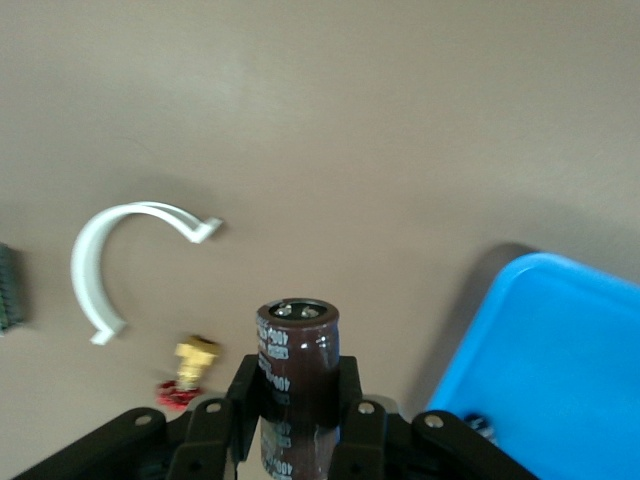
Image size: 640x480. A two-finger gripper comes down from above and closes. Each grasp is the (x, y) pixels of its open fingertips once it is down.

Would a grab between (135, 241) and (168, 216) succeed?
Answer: No

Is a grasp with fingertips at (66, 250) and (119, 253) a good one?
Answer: Yes

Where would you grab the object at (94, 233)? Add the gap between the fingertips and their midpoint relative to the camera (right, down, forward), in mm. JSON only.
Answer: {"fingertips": [[94, 215], [115, 236]], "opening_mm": 31, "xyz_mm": [-231, -19, 407]}

